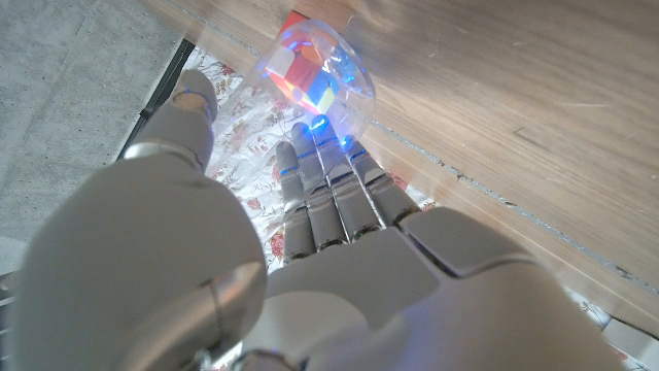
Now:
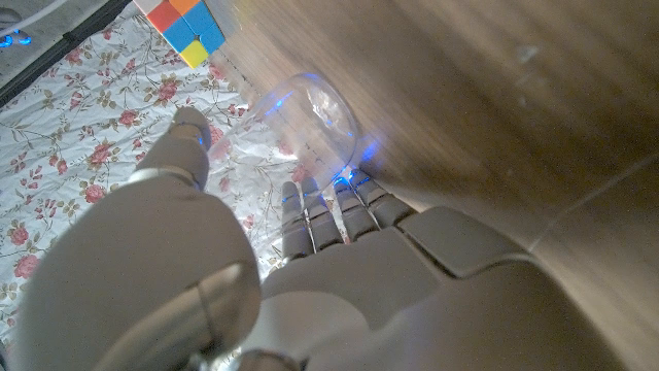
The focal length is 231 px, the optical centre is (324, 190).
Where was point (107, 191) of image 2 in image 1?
hidden
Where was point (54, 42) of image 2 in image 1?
[135, 122]
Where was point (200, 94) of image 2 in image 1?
[268, 129]
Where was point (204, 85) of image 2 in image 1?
[269, 119]
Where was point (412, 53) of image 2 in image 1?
out of view
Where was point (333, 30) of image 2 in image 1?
out of view
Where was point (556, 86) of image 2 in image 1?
out of view
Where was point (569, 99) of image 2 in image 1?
out of view
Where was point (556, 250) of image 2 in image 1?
out of view
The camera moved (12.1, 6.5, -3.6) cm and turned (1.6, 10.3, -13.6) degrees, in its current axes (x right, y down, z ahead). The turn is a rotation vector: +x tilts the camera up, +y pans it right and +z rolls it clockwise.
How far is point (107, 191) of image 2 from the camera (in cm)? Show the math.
In image 1: hidden, so can't triangulate
Depth by eye: about 61.0 cm
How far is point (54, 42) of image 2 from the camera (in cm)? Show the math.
In image 1: (135, 122)
Lens distortion: small, but non-square pixels can throw off triangulation
Depth by eye: about 71.9 cm
